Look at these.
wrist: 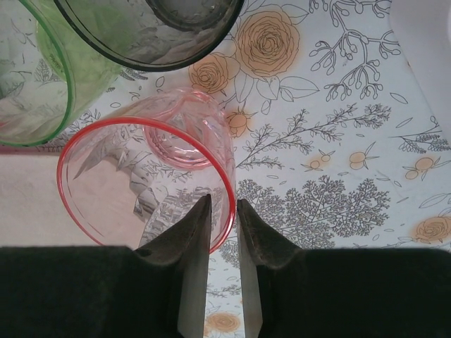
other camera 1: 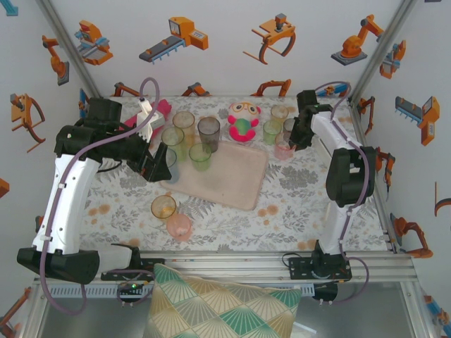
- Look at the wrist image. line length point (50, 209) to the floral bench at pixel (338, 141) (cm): 25.7
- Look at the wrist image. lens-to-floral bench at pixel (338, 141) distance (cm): 19.8
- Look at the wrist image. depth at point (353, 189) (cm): 21.7
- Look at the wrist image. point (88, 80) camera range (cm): 12.9
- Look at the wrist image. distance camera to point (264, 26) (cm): 16.5
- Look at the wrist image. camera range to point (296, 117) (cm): 19.2
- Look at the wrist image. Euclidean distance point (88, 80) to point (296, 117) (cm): 13.0
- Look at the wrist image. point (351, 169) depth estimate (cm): 20.8
